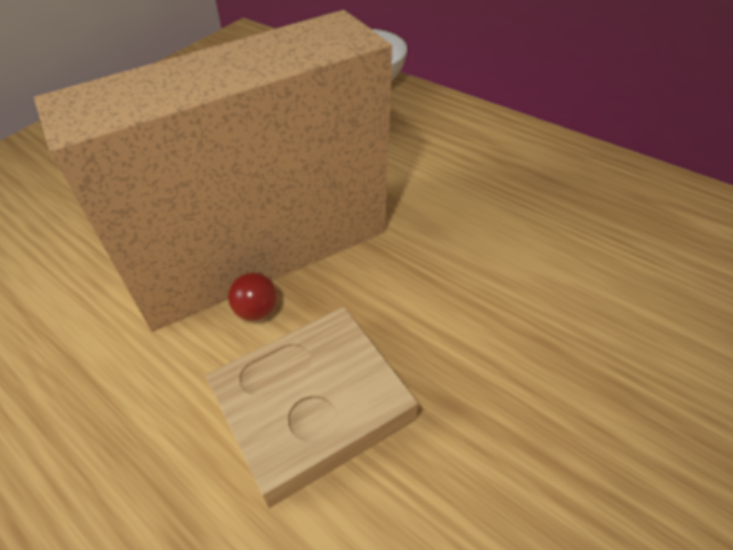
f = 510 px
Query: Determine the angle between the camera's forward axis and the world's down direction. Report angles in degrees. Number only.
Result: 41
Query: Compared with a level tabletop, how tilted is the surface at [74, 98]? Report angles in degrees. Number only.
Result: 0
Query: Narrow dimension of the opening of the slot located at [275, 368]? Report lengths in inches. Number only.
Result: 1
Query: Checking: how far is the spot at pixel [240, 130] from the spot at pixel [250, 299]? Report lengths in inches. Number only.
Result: 5
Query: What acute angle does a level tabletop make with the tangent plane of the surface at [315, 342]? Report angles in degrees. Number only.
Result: 1
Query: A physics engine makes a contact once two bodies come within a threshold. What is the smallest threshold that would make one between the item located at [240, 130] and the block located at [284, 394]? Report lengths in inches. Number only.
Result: 3
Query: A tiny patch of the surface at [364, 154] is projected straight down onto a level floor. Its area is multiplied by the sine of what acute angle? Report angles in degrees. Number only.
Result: 0
